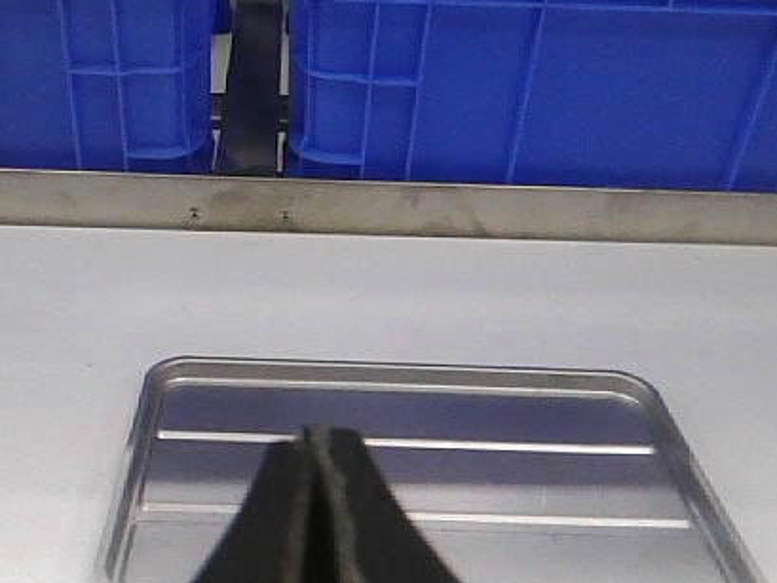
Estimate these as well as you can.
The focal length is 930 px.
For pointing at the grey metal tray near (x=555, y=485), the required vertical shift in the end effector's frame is down.
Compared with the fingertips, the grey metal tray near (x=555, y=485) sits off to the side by 10.2 centimeters to the right.
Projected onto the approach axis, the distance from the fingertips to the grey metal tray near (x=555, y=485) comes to 23.2 centimeters.
